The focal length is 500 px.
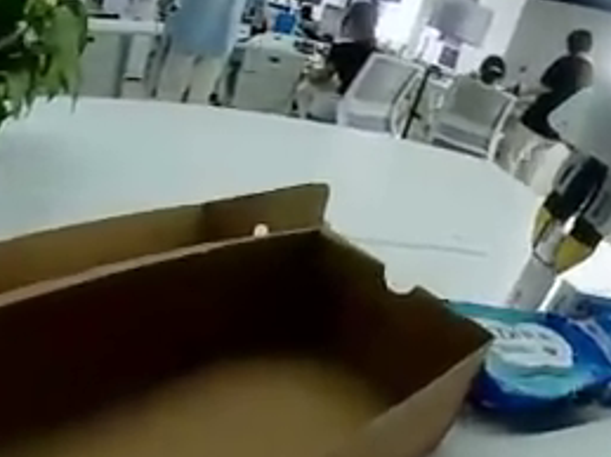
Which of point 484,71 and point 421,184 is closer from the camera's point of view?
point 421,184

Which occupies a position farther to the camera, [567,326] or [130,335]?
[567,326]

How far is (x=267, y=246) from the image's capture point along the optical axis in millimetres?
339

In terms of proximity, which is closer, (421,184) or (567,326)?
(567,326)

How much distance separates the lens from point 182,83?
8.799ft

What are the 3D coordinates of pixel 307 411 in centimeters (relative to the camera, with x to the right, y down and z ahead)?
(-0.1, 11.9, 31.1)

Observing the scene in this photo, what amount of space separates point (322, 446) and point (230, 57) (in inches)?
114.91

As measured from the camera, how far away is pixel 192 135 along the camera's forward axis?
837mm

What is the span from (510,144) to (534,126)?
32.4cm

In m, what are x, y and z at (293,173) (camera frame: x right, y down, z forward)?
(-0.020, -0.085, 0.764)

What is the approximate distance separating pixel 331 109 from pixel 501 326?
8.227ft

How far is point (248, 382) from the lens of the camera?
32.5 cm

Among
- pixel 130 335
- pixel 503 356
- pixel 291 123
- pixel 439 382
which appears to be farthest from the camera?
pixel 291 123

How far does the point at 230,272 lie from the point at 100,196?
306 mm

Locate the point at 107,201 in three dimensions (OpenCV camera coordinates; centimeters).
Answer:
(-23.0, -3.9, 54.7)

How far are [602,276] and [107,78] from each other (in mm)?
2960

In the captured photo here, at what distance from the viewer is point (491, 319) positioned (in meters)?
0.412

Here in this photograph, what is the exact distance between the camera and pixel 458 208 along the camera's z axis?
0.807 m

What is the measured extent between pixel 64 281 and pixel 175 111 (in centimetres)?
78.0

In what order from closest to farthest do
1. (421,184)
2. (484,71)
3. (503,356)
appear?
(503,356), (421,184), (484,71)

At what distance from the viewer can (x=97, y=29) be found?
8.948ft

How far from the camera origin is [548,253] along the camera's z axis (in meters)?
0.448

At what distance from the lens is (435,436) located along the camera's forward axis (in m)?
0.287
